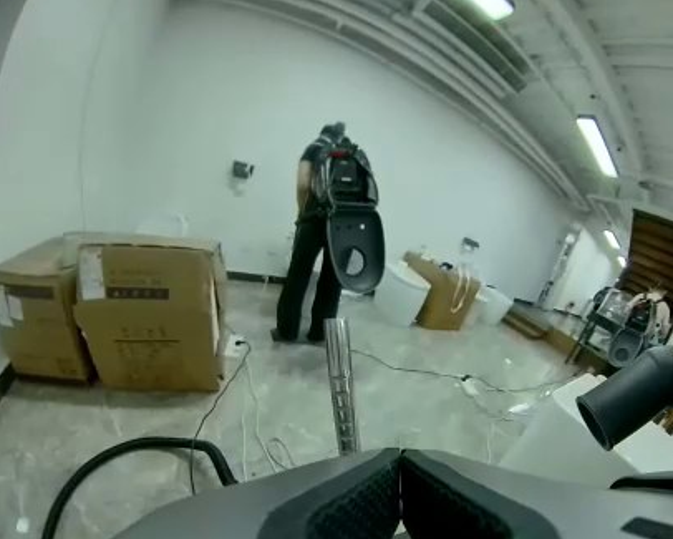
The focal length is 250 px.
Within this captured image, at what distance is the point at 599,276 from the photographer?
4.116 metres

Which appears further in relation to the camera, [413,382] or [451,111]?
[451,111]

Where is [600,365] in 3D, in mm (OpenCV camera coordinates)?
(3484, 1126, 2004)

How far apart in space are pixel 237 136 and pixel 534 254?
15.371 ft

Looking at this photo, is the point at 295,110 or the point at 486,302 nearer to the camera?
the point at 295,110

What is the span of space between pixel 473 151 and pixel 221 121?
8.815ft

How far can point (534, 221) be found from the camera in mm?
3421

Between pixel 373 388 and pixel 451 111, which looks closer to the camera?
pixel 373 388

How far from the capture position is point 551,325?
10.331 feet

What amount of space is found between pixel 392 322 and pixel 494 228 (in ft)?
7.440

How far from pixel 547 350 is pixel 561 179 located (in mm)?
2637

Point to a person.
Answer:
[317,236]

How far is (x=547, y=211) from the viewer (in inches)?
135.82

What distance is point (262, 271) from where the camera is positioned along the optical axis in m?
2.556

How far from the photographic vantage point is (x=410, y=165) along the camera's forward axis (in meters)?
2.623

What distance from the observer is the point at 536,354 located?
239.0 centimetres

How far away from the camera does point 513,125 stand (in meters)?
2.317

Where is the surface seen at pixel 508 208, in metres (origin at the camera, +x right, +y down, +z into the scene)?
(2.436, -1.019, 3.173)
